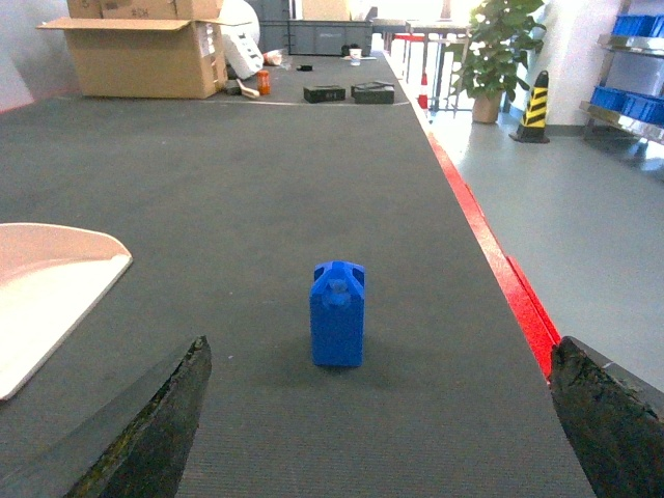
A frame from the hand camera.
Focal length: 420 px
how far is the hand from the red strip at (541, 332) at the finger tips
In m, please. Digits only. 0.383
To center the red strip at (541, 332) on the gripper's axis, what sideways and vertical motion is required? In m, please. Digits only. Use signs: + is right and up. [0.194, -0.209]
